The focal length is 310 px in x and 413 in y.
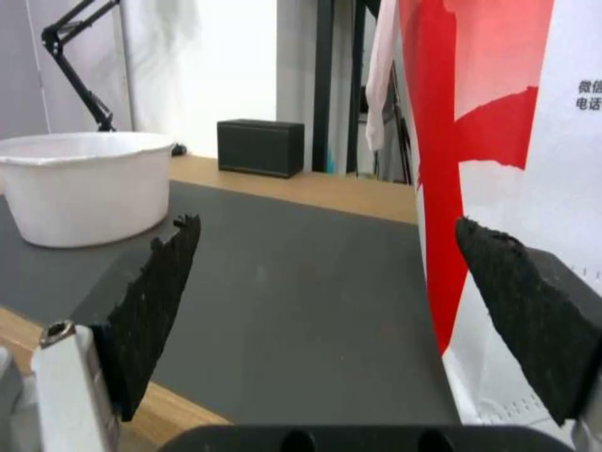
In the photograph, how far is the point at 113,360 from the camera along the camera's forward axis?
73 mm

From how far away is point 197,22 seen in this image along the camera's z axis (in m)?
0.89

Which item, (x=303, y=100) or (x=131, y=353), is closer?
(x=131, y=353)

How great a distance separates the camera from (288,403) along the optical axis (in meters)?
0.22

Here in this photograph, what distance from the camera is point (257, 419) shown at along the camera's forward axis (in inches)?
8.40

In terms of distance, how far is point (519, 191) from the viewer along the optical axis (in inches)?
6.65

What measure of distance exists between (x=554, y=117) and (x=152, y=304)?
0.641ft

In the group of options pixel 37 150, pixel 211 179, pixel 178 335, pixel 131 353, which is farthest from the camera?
pixel 211 179

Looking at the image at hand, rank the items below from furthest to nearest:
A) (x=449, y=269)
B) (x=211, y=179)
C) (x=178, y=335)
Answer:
(x=211, y=179) → (x=178, y=335) → (x=449, y=269)

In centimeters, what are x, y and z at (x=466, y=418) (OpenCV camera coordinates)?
(10.7, 9.4, 19.9)

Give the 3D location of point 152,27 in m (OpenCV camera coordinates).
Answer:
(-0.464, -0.463, 0.942)

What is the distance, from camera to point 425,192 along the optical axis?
0.771 ft

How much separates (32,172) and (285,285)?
312 mm

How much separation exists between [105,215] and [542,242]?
0.45 m

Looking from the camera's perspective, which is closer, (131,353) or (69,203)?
(131,353)

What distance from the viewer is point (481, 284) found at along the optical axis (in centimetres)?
10.9

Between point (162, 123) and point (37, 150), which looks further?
point (162, 123)

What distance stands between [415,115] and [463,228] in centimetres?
14.0

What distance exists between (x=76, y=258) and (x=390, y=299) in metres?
0.39

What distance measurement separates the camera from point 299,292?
34.1 centimetres

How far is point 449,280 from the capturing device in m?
0.21

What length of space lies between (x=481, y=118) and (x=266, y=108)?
74.7 cm

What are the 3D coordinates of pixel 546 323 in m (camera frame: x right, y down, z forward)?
(0.066, 0.020, 0.082)
